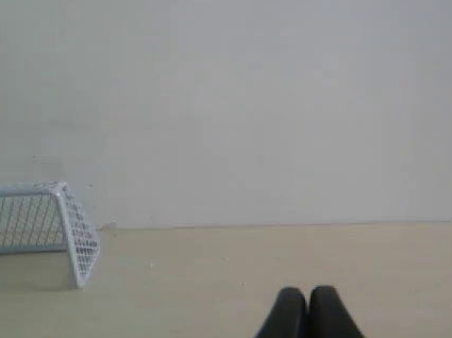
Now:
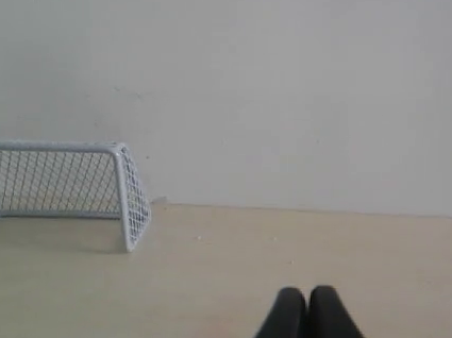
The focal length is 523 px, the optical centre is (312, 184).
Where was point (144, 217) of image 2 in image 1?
[92, 249]
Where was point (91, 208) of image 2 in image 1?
[38, 242]
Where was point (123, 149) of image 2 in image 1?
[64, 188]
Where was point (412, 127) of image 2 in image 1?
[352, 140]
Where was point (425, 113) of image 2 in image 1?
[365, 126]
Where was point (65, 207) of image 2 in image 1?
[10, 243]
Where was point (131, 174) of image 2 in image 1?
[74, 211]
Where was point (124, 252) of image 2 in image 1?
[75, 288]
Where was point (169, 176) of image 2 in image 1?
[116, 203]
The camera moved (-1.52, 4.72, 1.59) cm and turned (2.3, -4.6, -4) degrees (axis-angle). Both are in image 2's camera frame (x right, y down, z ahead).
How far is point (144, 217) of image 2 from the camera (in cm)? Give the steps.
Match in image 1: (92, 249)
Lens distortion: small
Without the rotation = (92, 249) rotated by (-2.3, 4.6, 4) degrees = (134, 254)
Parallax in y = 254 - 217 = 37 px
Pixels from centre = 254 - 184 = 70 px
Depth = (focal length · move down - pixels from centre · move ahead) / parallax = (523 · 4.72 - 70 · 1.59) / 37 = (2468.56 - 111.3) / 37 = 2357.26 / 37 = 63.7 cm
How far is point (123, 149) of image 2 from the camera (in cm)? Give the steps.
Match in image 1: (64, 188)
Lens distortion: small
Without the rotation = (64, 188) rotated by (-2.3, 4.6, 4) degrees = (113, 193)
Parallax in y = 193 - 149 = 44 px
Pixels from centre = 193 - 184 = 9 px
Depth = (focal length · move down - pixels from centre · move ahead) / parallax = (523 · 4.72 - 9 · 1.59) / 44 = (2468.56 - 14.31) / 44 = 2454.25 / 44 = 55.8 cm
